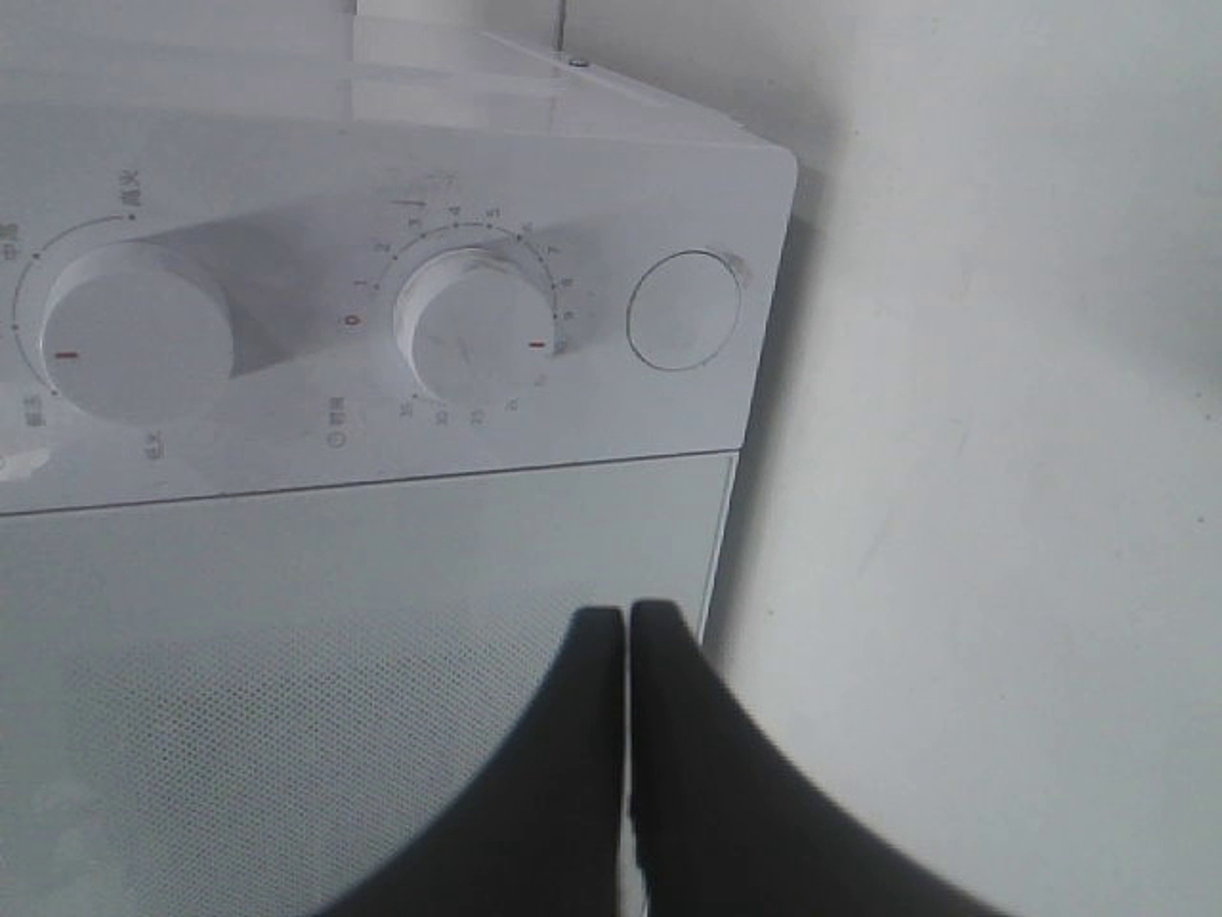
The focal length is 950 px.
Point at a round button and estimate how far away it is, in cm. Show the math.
Location: (684, 306)
Endpoints: (684, 253), (684, 369)
Apparent size = 369 - 253 = 116 px
Physical size ≈ 3.4 cm
Distance = focal length * physical size / apparent size = 950 * 3.4 / 116 = 27.8 cm
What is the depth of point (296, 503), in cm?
24.9
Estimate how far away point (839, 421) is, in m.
0.266
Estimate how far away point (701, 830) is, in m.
0.072
